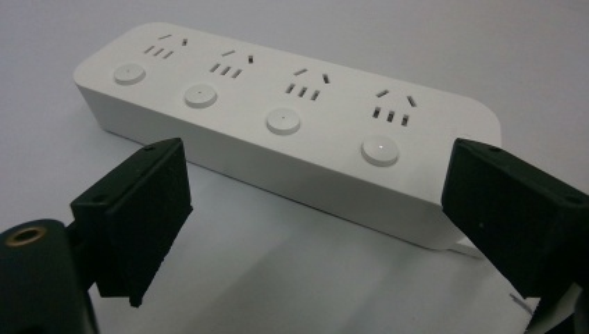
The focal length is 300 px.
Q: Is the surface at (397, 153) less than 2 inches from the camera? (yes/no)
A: No
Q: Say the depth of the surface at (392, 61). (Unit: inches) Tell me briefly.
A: It's about 8.5 inches away.
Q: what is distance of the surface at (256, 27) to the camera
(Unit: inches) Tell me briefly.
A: It's roughly 9.8 inches from the lens.
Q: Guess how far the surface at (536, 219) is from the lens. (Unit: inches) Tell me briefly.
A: It's about 2.5 inches away.
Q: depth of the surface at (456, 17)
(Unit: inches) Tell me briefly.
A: The camera is 10.1 inches from the surface at (456, 17).
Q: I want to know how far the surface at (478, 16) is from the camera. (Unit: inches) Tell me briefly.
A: Maybe 10.2 inches.
